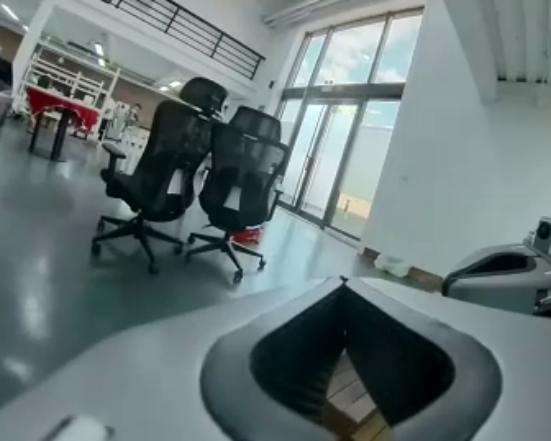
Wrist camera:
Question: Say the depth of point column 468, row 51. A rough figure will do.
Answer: 142 cm

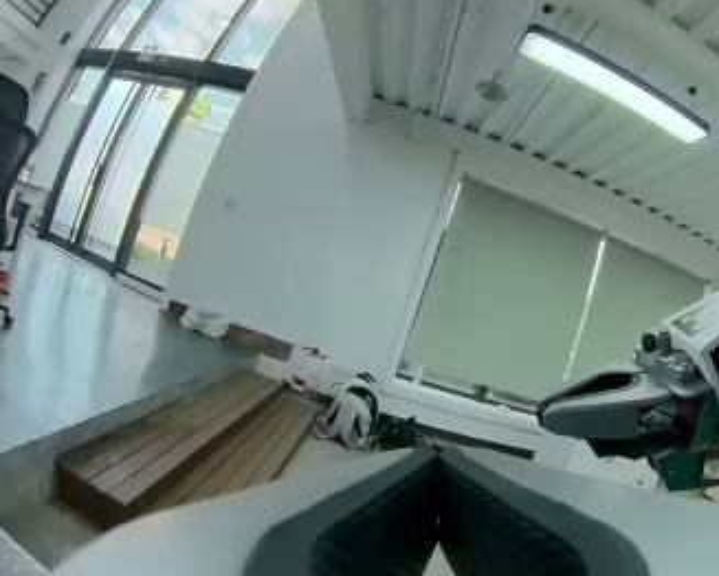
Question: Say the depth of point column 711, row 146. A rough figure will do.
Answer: 142 cm

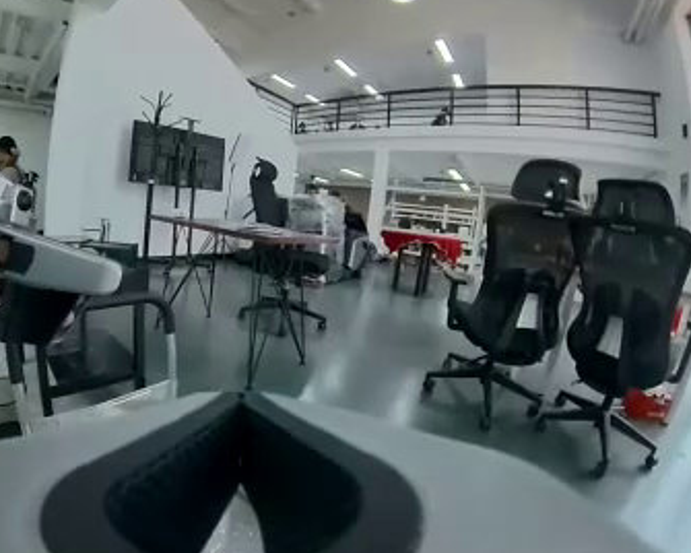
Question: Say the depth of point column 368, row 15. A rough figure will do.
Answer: 559 cm

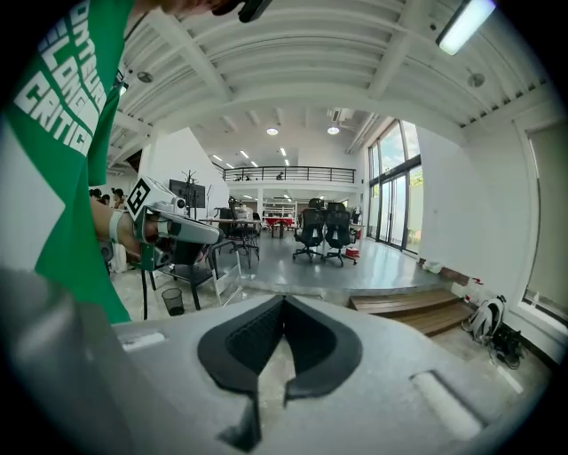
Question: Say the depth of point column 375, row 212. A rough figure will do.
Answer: 513 cm

